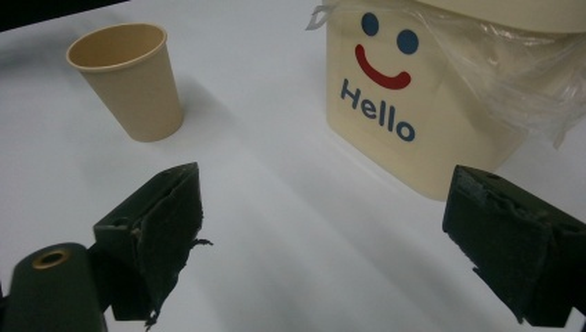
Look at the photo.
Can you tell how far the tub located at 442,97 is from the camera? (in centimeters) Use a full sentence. Seen from the camera, the tub located at 442,97 lies at a depth of 16.9 centimeters.
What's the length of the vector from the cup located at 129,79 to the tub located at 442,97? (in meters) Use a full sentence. The straight-line distance between the cup located at 129,79 and the tub located at 442,97 is 0.213 meters.
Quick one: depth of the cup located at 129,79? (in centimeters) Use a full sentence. In camera coordinates, the cup located at 129,79 has a depth of 22.0 centimeters.
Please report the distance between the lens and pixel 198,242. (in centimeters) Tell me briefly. Along the camera's viewing axis, pixel 198,242 is 20.7 centimeters out.
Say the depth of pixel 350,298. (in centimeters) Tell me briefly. Pixel 350,298 has a depth from the camera of 17.9 centimeters.
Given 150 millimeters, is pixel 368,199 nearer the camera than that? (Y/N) N
